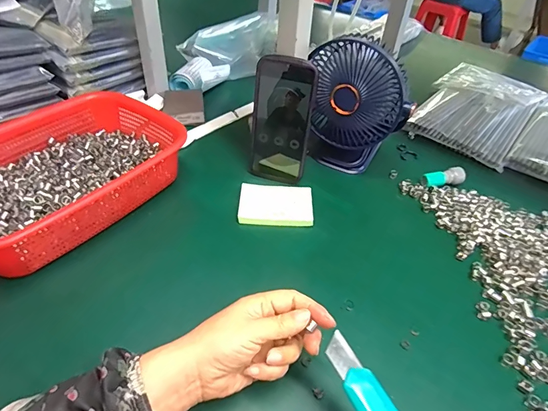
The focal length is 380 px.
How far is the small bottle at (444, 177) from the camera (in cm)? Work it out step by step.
Edge pixels: (422, 182), (465, 173)
Real size ≈ 6.5 cm
Size in pixels = √((465 - 422)² + (182 - 173)²) = 44 px
Distance from the camera = focal length × real size / size in pixels = 380 × 6.5 / 44 = 56.1 cm
